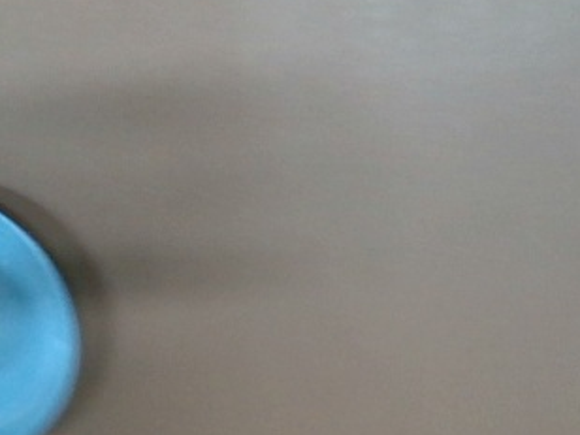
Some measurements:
Prompt: distance camera pixel (439, 277)
[A] 0.488 metres
[B] 0.996 metres
Response: A

Prompt: How far is pixel (240, 179) located from pixel (439, 277)?
[A] 0.065 metres
[B] 0.148 metres
[C] 0.098 metres
Response: B

Prompt: Distance between pixel (319, 106) and pixel (83, 87) please
[A] 0.311 metres
[B] 0.150 metres
Response: B

